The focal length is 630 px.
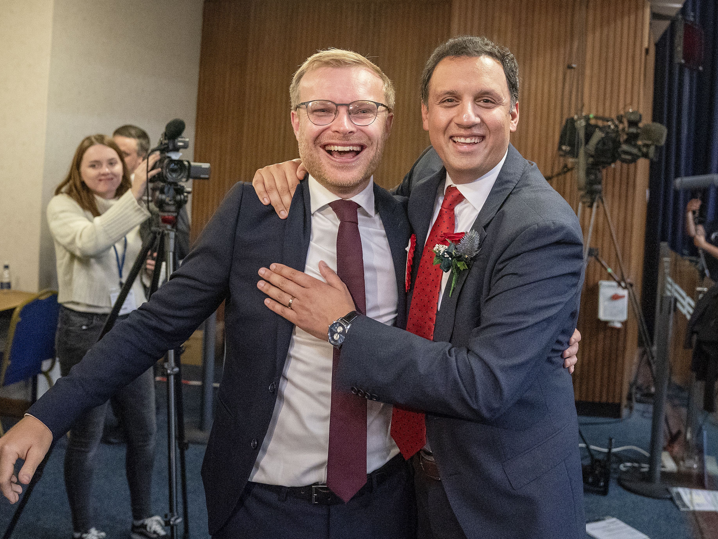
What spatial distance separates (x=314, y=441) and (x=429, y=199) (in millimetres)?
634

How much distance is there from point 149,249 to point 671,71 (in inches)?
280

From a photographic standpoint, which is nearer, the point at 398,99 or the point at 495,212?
the point at 495,212

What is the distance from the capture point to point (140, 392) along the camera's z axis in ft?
8.66

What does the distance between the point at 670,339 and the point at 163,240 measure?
9.42 feet

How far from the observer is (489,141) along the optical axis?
139 centimetres

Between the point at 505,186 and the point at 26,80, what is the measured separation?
3849 millimetres

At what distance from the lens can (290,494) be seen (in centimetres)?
133

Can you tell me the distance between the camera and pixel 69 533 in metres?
2.76

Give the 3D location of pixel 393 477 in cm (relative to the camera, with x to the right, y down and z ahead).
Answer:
(8, 47, 142)

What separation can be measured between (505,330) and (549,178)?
12.1ft

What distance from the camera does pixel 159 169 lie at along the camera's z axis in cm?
226

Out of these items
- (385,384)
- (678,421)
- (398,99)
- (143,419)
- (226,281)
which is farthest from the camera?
(398,99)

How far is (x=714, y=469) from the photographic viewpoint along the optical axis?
324cm

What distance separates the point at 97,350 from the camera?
1255mm

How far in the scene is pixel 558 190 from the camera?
5.14 metres

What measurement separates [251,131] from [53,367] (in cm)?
337

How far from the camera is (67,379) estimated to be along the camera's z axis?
1200mm

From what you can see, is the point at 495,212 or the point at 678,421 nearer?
the point at 495,212

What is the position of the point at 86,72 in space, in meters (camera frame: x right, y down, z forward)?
(-1.94, -1.40, 4.49)

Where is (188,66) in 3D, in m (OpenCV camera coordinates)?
(-1.69, -2.01, 6.23)

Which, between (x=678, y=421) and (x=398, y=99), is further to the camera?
(x=398, y=99)

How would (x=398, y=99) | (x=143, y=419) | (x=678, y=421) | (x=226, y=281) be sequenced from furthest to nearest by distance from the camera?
(x=398, y=99), (x=678, y=421), (x=143, y=419), (x=226, y=281)
